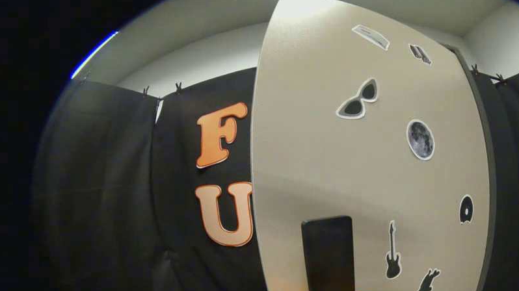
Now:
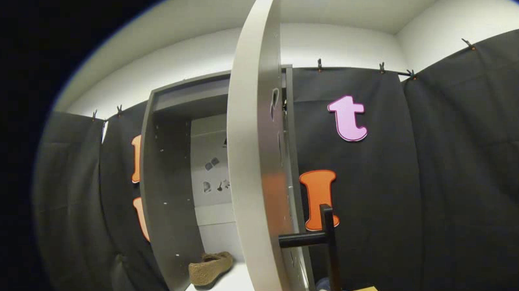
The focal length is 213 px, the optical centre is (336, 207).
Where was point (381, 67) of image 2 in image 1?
[474, 68]
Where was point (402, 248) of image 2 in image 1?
[498, 259]
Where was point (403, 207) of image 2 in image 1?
[505, 216]
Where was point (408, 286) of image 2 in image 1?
out of view
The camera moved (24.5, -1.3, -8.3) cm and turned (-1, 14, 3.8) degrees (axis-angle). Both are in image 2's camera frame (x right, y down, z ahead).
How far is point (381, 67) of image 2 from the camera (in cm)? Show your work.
Same point in image 1: (474, 68)
Lens distortion: too large to triangulate
Estimated depth: about 91.8 cm
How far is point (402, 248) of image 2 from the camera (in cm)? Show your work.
Same point in image 1: (498, 259)
Lens distortion: too large to triangulate
Estimated depth: about 101.4 cm
